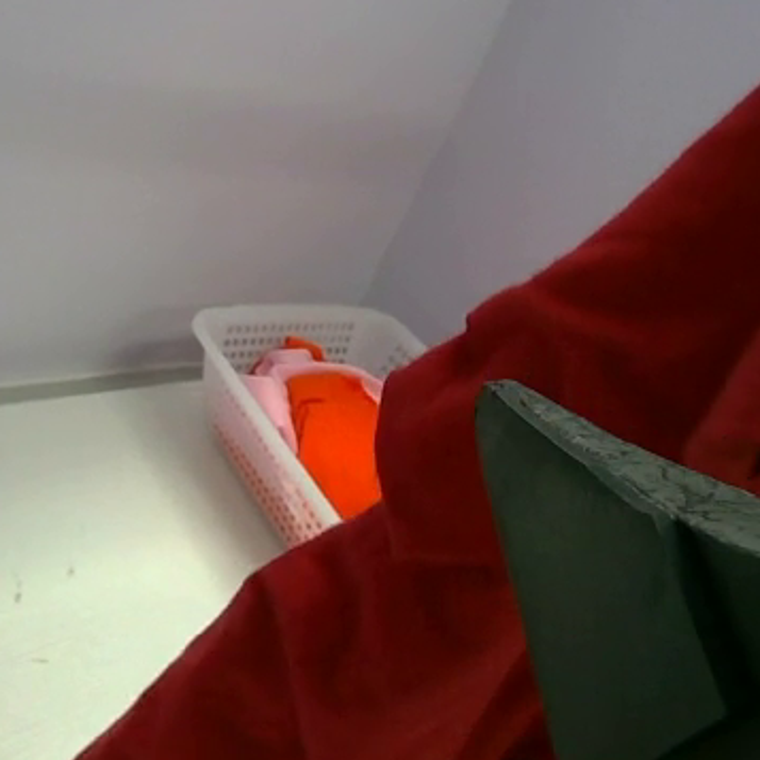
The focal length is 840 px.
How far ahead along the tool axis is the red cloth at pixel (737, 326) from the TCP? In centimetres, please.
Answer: 1.7 cm.
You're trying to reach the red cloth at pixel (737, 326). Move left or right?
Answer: Right.
